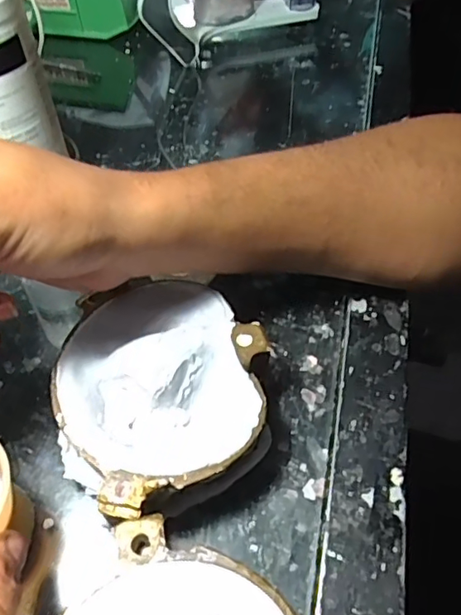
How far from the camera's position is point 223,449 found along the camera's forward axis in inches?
8.97

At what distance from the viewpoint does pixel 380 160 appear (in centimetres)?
26.8

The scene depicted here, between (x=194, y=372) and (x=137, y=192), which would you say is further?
(x=194, y=372)

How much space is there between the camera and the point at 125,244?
223mm

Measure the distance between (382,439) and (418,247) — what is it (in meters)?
0.10

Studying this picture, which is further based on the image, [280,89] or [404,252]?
[280,89]

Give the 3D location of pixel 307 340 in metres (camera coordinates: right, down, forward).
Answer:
(0.041, 0.017, 0.294)

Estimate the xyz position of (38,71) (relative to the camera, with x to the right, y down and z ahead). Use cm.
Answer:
(-11.7, -14.4, 30.6)

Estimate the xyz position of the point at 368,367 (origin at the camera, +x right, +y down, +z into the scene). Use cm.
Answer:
(7.1, 3.0, 28.3)

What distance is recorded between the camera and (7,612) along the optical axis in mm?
167

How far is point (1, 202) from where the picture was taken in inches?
7.52

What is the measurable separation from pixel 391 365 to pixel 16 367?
0.651 ft

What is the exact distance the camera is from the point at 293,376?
0.28m

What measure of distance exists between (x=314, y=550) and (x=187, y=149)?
0.29m

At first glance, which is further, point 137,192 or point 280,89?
point 280,89

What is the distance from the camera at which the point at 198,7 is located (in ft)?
1.57

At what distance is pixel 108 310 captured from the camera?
273 mm

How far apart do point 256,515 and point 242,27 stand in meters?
0.45

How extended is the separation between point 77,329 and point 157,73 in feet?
1.41

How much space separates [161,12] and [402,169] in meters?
0.28

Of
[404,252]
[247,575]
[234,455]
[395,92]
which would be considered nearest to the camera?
[247,575]

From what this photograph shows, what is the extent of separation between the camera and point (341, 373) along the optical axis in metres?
0.29

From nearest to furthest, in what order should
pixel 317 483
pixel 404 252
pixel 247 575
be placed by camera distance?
pixel 247 575 < pixel 317 483 < pixel 404 252
